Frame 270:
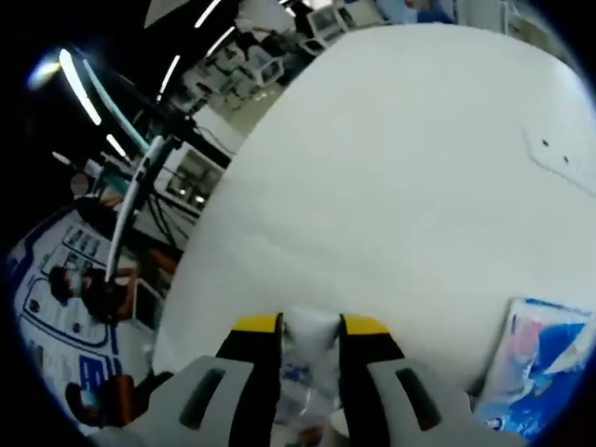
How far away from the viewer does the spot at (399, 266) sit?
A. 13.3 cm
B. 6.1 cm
A
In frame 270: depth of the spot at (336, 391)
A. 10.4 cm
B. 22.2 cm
A
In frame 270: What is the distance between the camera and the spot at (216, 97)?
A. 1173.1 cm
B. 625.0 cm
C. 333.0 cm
C
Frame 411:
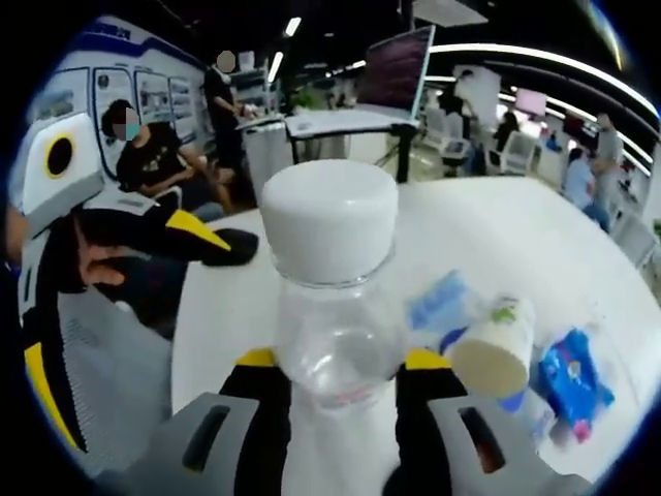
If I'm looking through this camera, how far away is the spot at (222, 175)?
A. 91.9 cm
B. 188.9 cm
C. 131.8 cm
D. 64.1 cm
C
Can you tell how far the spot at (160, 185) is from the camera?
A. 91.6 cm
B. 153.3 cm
A
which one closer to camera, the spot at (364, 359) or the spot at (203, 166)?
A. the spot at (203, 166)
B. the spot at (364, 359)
B
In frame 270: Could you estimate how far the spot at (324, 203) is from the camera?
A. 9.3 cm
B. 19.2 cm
B
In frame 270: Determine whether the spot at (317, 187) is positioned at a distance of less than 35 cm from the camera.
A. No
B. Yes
B
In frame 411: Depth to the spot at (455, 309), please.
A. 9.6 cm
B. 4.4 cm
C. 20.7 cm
C
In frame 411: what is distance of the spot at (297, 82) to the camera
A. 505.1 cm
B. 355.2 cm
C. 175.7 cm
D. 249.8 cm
B
